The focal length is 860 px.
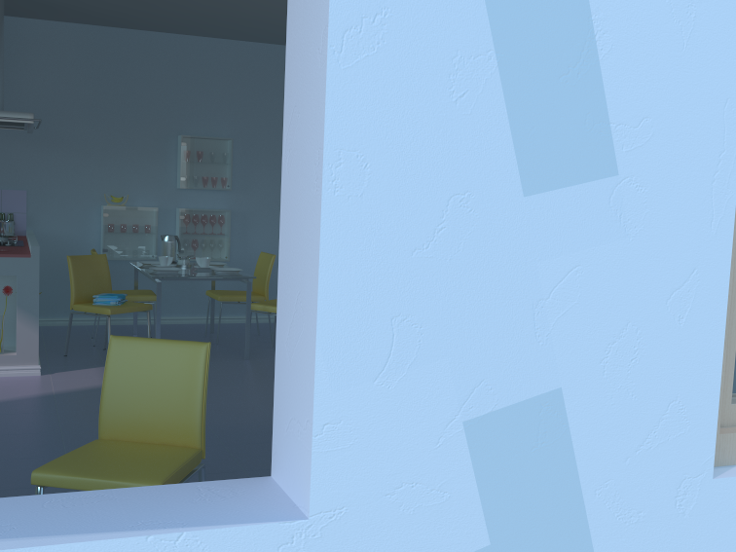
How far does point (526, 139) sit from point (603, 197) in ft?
0.56

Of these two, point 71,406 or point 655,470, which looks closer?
point 655,470

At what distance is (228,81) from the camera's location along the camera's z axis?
7.53m

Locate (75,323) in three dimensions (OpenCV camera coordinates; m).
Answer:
(-2.47, 0.40, 7.23)

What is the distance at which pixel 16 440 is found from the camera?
3.93 meters

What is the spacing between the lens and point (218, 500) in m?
1.32

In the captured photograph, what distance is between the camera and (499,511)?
1389 millimetres

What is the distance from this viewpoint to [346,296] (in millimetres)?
1250

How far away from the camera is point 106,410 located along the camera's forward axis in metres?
2.76

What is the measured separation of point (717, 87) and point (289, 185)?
29.1 inches

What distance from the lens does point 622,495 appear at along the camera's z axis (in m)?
1.48

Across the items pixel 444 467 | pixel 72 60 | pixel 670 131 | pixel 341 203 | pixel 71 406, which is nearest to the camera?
pixel 341 203

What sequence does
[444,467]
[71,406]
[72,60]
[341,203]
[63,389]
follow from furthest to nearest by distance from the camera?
1. [72,60]
2. [63,389]
3. [71,406]
4. [444,467]
5. [341,203]

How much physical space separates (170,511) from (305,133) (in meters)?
0.59

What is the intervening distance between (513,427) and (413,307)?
0.27m

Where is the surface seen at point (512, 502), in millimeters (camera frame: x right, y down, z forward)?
(232, 365, 1397)

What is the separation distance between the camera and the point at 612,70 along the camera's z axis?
4.55 ft

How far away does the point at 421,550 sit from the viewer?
1.34 metres

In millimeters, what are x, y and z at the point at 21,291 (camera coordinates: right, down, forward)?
(-2114, 95, 5212)

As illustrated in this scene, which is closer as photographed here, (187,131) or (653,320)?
(653,320)

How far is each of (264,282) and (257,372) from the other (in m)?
1.29

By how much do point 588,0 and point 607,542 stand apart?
894 mm

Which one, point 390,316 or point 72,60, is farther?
point 72,60
